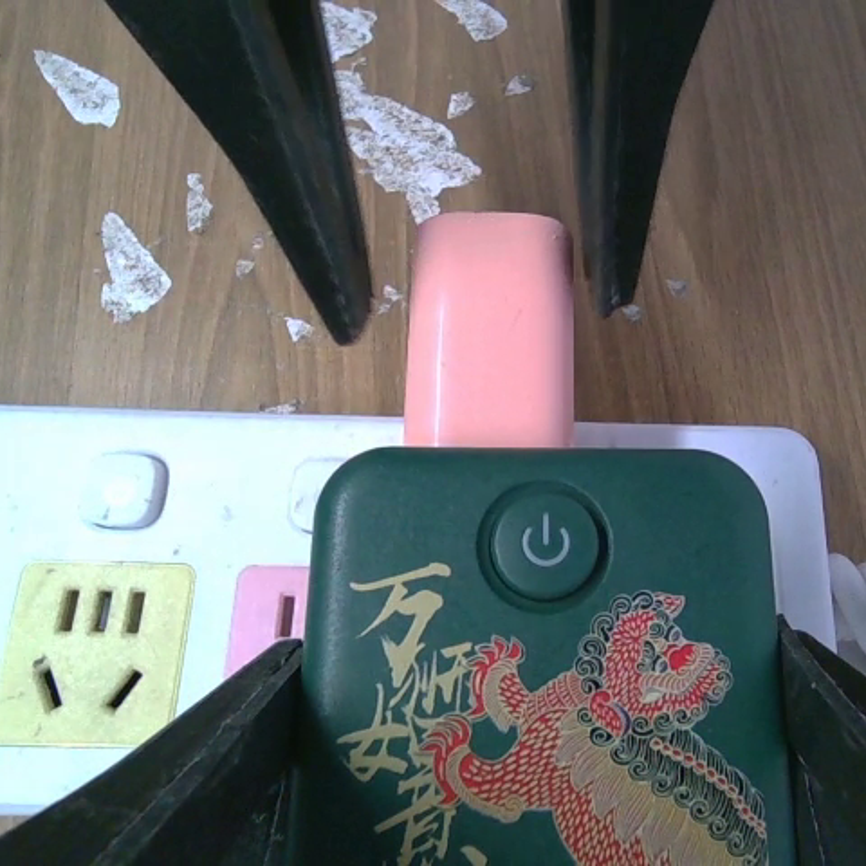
In this picture, how far from the camera is the socket seen at (91, 668)? No need to be exact. Don't use digits.
five inches
Determine whether the socket seen at (91, 668) is narrower than 3 inches.
yes
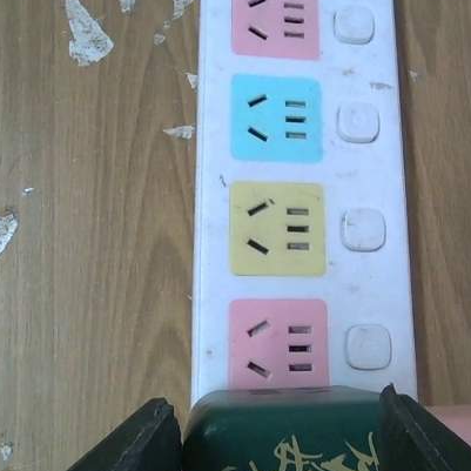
In this picture, how far from the camera is the socket seen at (277, 221)? No need to be exact. Don't use digits.
six inches
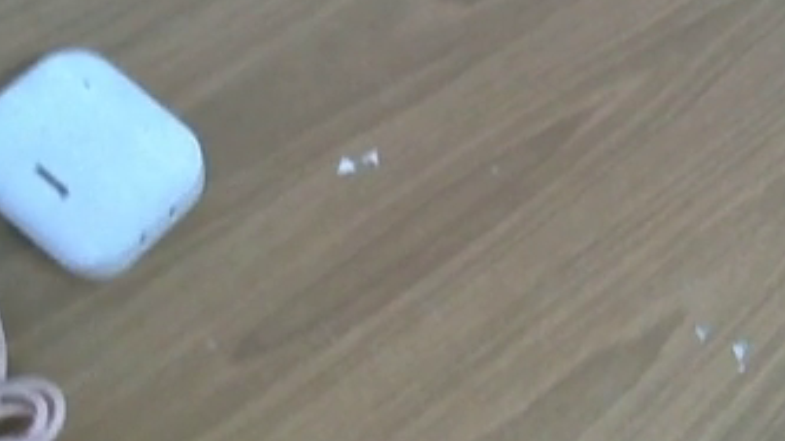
In this picture, how far from the camera is the white charger seen at (71, 154)? No need to be exact. Don't use digits.
eleven inches
